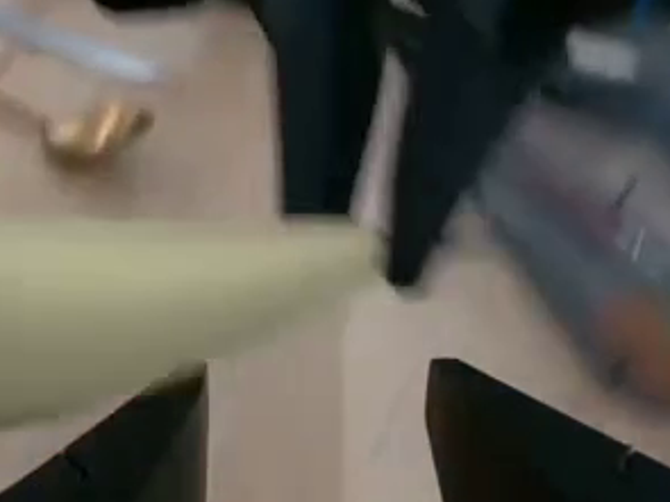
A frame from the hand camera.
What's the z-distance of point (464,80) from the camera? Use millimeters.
approx. 115 mm
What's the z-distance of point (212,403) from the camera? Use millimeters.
approx. 262 mm
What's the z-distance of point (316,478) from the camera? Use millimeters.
approx. 255 mm
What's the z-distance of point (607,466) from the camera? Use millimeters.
approx. 74 mm
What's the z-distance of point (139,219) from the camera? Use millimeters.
approx. 322 mm
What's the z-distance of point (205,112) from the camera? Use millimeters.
approx. 412 mm
